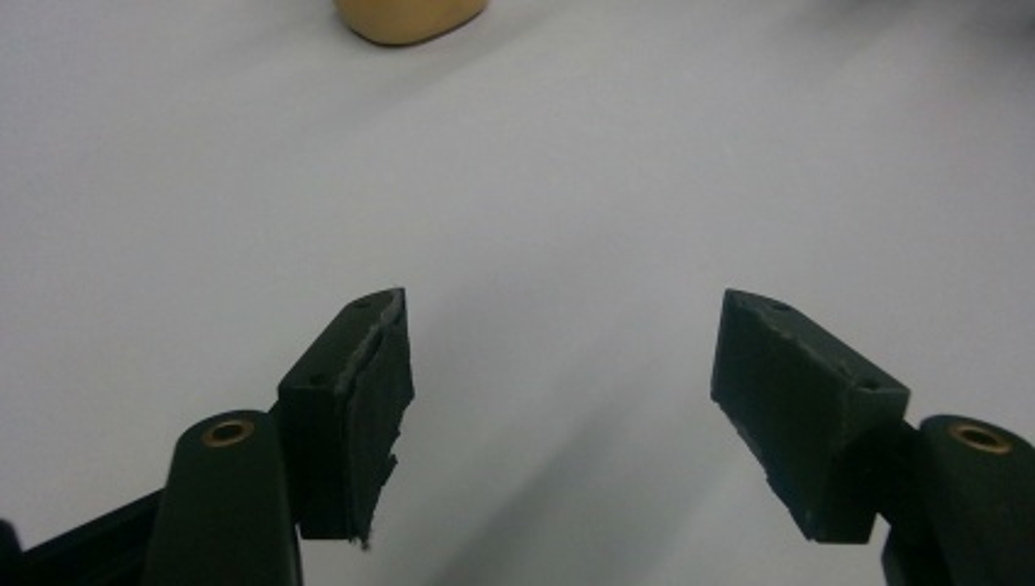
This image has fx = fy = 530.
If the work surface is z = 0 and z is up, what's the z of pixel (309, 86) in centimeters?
0.0
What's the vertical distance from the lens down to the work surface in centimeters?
16.1
